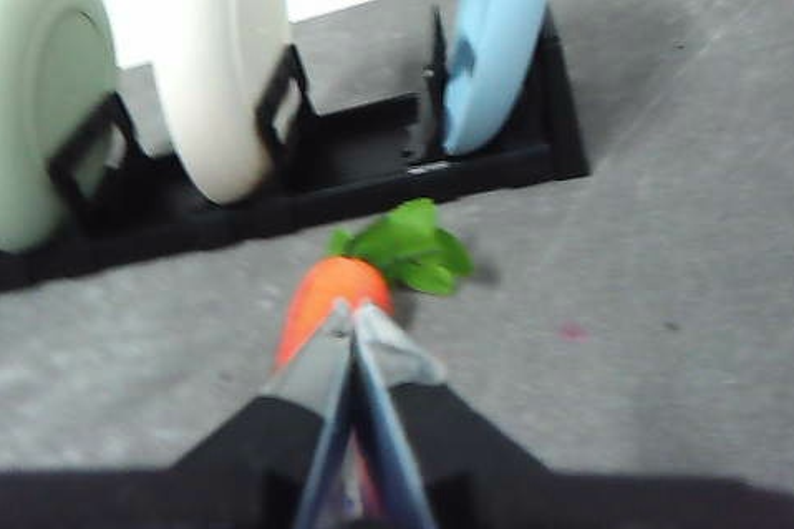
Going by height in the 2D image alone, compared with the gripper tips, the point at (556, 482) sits lower.
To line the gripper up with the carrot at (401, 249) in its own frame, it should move 2.4 cm right and 9.0 cm down.
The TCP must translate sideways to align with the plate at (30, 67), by 17.8 cm left.
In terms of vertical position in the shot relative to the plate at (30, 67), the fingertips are further down.
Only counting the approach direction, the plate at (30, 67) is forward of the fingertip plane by 29.4 cm.
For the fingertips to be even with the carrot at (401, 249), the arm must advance 21.2 cm.
